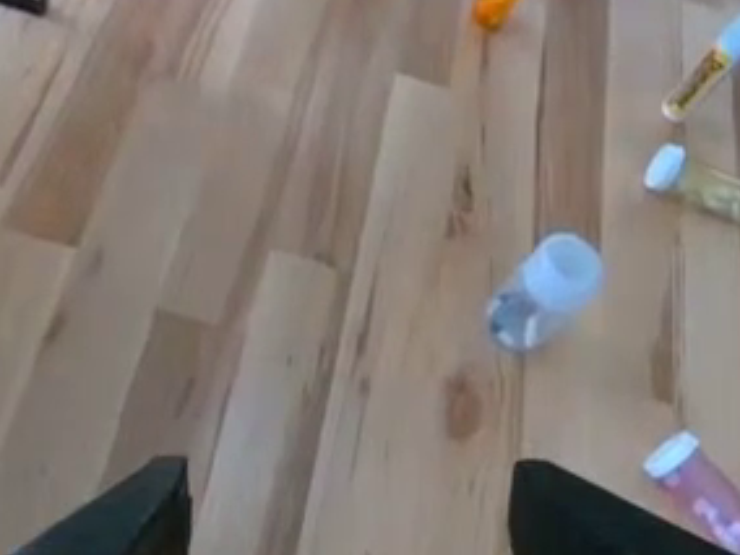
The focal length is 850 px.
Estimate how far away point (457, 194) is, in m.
0.462
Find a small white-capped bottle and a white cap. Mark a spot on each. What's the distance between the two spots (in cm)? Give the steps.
Small white-capped bottle: at (553, 285), depth: about 38.0 cm
White cap: at (681, 446), depth: about 40.1 cm
Offset across the image: about 10.1 cm
Depth offset = 40.1 - 38.0 = 2.1 cm
Total distance = sqrt(offset across the image^2 + depth offset^2) = sqrt(10.1^2 + 2.1^2) = 10.3 cm
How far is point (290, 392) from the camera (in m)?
0.390
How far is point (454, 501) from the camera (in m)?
0.382
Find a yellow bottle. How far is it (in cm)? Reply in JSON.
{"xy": [715, 191], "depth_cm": 49.6}
